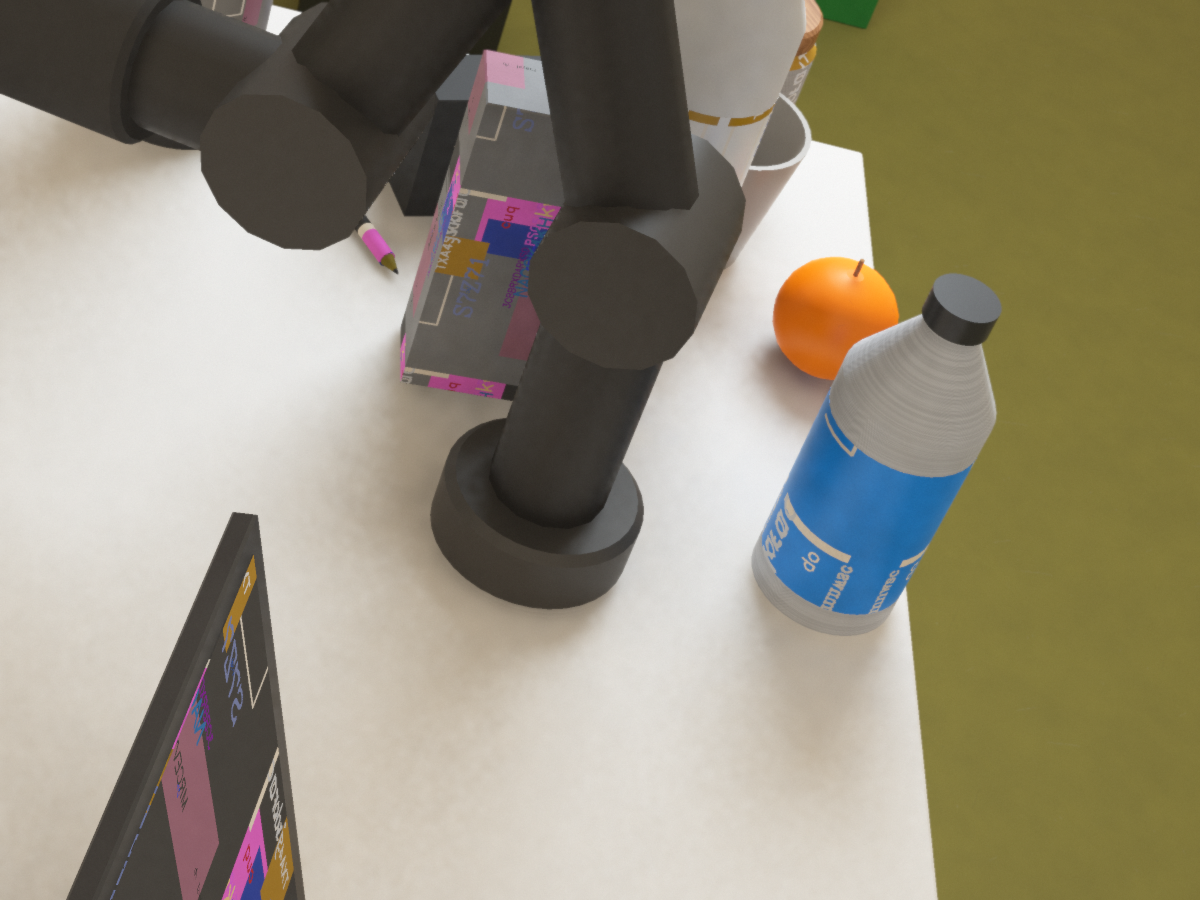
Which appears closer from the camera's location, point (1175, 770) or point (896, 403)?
point (896, 403)

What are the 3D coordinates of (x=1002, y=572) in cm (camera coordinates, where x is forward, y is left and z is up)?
(247.1, -42.3, -12.9)

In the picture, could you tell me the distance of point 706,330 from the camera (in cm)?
118.8

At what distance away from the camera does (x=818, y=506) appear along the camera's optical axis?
3.345ft

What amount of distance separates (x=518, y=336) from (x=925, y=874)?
0.305 m

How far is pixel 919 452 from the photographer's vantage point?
980mm

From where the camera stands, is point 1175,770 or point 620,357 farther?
point 1175,770

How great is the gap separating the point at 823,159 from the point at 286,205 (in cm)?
50.0

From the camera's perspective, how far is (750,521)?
1.097 meters

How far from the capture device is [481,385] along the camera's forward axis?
1100 mm

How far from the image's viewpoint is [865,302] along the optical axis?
3.771ft

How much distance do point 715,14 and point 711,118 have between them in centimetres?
5.1

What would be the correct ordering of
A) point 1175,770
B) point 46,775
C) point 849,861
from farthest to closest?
point 1175,770
point 849,861
point 46,775

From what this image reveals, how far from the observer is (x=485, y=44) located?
269.3cm

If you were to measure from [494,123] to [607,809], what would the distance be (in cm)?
29.1

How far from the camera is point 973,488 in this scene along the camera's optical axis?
2.554m

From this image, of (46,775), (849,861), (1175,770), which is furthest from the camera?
(1175,770)

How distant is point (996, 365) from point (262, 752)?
2.061 metres

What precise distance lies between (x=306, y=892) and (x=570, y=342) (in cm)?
23.4

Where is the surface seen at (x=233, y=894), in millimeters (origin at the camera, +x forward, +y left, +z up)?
(735, 115, -139)

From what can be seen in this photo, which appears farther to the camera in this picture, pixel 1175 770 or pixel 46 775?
pixel 1175 770

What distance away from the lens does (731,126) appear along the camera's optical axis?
1.061m

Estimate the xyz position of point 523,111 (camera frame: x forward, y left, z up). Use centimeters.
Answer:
(99.0, 3.2, 14.3)
